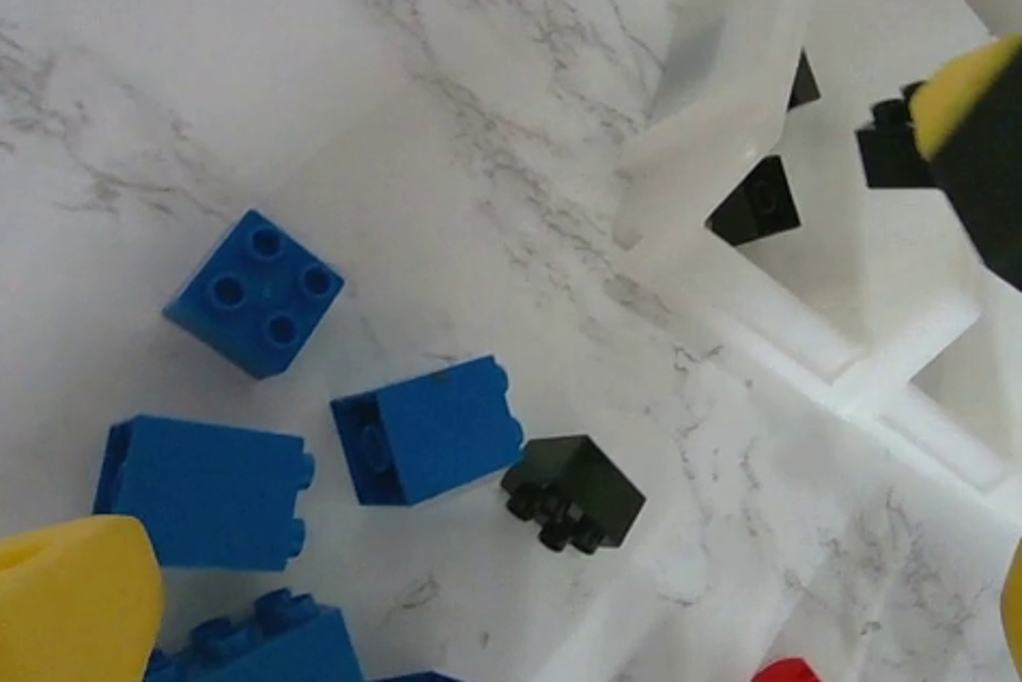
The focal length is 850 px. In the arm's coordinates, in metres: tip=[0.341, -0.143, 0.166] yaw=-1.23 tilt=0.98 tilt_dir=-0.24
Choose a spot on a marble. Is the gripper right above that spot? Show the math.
Marble: at (371, 18)
Going straight down, the gripper lands at: (232, 539)
Gap right in the image ≈ 0.034 m
Gap up in the image ≈ 0.163 m
Image right, in the arm's axes = (cos(yaw), sin(yaw)) = (cos(-1.23), sin(-1.23)) = (0.334, -0.942)
Image up, in the arm's axes = (-sin(yaw), cos(yaw)) = (0.942, 0.334)
Move = gap right × image right + gap up × image up = 0.034 × (0.334, -0.942) + 0.163 × (0.942, 0.334) = (0.165, 0.022) m
New position = tip + move = (0.341, -0.143) + (0.165, 0.022) = (0.506, -0.121) m
Length of the move = √(0.165² + 0.022²) = 0.166 m
Lined up (within 0.02 m)? 0.166 ≥ 0.02, so no
